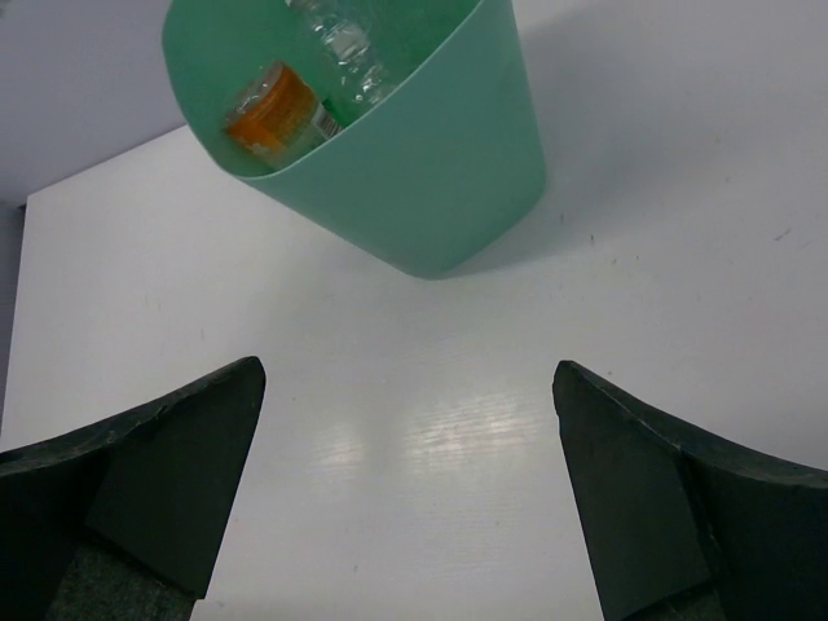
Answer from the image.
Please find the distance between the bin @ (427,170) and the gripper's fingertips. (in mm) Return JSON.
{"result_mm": 209}

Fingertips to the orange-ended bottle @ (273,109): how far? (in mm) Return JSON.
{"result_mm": 269}

